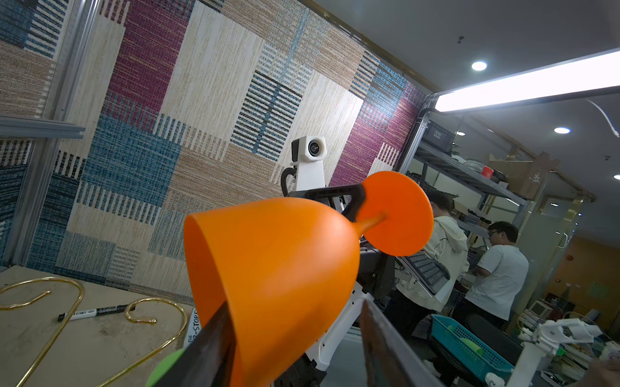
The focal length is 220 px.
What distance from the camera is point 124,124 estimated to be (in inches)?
23.89

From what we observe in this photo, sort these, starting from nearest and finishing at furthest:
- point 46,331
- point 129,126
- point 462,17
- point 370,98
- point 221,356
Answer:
point 221,356 → point 46,331 → point 129,126 → point 370,98 → point 462,17

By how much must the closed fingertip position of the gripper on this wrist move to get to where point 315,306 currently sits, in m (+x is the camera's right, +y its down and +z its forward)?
(0.009, -0.001, 0.002)

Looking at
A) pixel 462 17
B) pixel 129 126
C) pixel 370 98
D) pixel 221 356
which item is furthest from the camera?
pixel 462 17

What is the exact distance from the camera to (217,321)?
0.240 ft

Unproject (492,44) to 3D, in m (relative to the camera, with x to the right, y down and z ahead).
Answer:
(1.667, -1.135, 1.850)

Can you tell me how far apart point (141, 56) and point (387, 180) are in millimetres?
712

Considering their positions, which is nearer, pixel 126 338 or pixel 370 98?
pixel 126 338

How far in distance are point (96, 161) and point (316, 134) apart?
646mm

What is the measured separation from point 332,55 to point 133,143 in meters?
0.64

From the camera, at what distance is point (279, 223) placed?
102 millimetres

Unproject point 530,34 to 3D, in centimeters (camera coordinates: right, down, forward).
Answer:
(176.6, -107.6, 163.9)

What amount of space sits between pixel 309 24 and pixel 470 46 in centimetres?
214.0

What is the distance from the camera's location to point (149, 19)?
575 mm

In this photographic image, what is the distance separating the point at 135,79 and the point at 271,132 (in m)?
0.39

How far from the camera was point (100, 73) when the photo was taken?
575mm

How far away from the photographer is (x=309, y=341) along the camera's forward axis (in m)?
0.10

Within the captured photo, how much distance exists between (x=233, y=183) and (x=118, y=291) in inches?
17.13

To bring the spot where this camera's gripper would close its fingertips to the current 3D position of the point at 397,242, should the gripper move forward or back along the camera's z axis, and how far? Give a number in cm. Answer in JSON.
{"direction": "forward", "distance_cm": 10.7}

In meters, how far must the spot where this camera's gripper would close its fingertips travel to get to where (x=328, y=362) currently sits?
0.49

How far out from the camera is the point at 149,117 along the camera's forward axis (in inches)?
24.24

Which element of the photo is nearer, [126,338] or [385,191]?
[385,191]

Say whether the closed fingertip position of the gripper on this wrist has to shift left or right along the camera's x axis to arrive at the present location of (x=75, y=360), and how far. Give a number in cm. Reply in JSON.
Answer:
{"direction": "left", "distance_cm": 44.7}

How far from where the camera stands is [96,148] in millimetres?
603

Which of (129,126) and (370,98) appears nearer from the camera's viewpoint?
(129,126)

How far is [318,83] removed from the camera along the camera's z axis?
27.42 inches

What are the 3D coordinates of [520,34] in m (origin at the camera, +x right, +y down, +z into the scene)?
(1.723, -1.097, 1.670)
